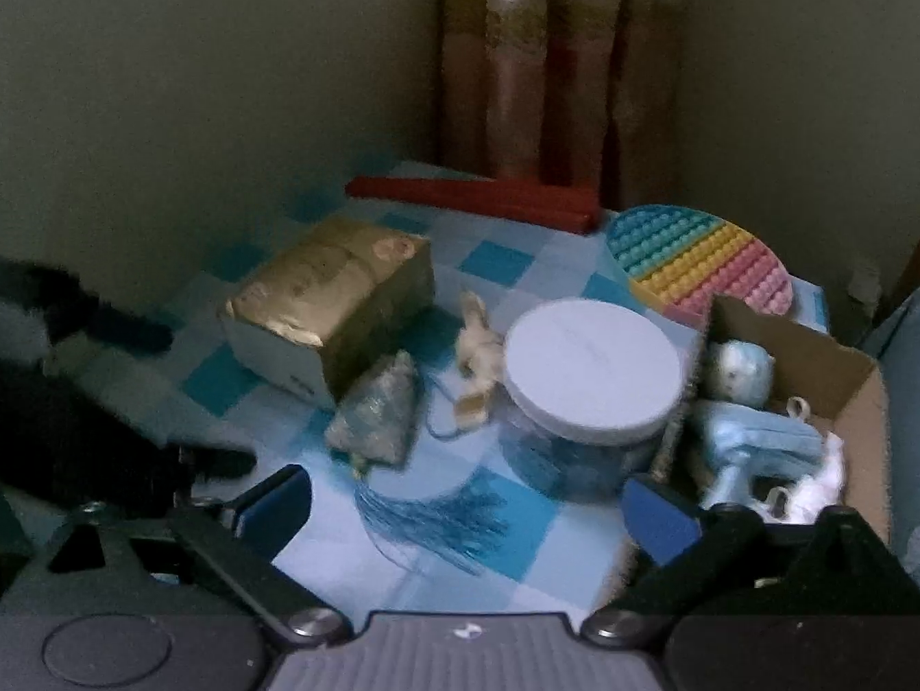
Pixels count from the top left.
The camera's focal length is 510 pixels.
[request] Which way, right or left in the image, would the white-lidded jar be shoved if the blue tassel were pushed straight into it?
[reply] right
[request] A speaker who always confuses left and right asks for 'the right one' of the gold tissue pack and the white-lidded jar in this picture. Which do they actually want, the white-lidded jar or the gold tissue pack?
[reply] the gold tissue pack
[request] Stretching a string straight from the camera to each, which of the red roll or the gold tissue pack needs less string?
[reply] the gold tissue pack
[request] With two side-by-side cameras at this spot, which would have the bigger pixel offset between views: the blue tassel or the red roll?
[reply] the blue tassel
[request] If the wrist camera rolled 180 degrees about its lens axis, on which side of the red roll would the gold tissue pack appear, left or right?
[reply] right
